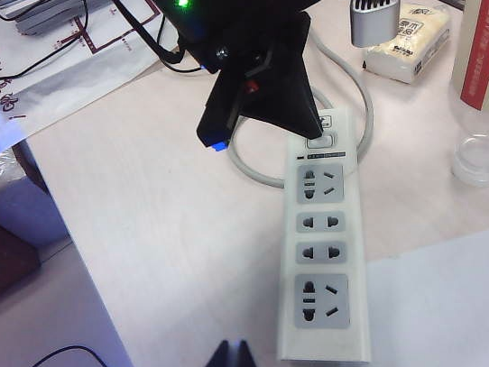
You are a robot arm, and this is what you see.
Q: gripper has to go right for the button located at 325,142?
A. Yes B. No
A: A.
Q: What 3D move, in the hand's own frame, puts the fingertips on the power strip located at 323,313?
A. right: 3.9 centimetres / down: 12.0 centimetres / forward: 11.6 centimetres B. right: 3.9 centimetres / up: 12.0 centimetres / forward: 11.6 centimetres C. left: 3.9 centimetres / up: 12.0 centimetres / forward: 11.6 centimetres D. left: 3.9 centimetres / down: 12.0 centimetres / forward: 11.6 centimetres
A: A.
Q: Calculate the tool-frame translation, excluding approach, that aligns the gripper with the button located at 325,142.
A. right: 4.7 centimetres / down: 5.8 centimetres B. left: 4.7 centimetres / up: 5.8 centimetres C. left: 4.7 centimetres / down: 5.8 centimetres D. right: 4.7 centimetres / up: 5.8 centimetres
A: A.
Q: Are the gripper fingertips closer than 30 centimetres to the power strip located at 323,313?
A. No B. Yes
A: B.
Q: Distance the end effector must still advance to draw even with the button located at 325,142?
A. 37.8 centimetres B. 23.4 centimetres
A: B.
